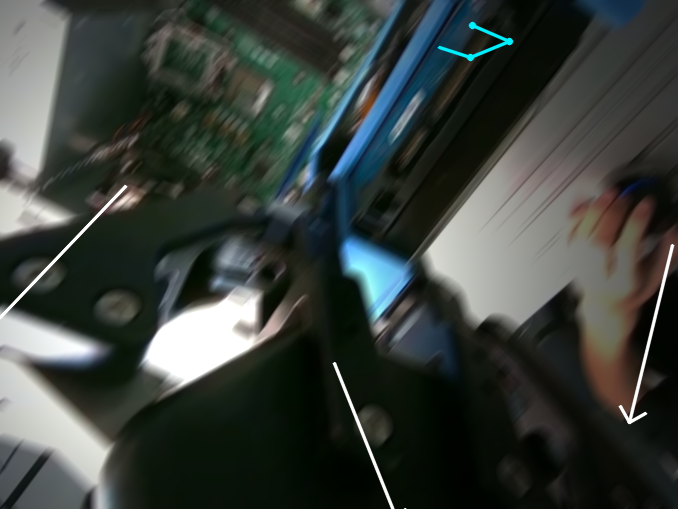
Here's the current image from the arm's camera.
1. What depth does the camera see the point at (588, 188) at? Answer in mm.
The point at (588, 188) sits 447 millimetres from the camera.
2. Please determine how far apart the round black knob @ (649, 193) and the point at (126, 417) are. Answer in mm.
As the crow flies, the round black knob @ (649, 193) to the point at (126, 417) is 482 millimetres.
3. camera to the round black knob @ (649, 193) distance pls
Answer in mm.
The round black knob @ (649, 193) has a depth from the camera of 401 millimetres.
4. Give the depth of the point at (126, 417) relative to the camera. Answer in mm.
Along the camera's viewing axis, the point at (126, 417) is 64 millimetres out.
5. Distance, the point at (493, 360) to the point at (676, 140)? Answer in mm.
Straight-line distance, the point at (493, 360) to the point at (676, 140): 456 millimetres.
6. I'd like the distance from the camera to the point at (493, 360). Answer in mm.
In camera coordinates, the point at (493, 360) has a depth of 97 millimetres.
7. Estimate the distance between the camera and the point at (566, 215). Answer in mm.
In camera coordinates, the point at (566, 215) has a depth of 466 millimetres.
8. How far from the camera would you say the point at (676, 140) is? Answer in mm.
The estimated depth of the point at (676, 140) from the camera is 412 millimetres.
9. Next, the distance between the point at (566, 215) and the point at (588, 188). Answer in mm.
The vector from the point at (566, 215) to the point at (588, 188) has a length of 37 millimetres.
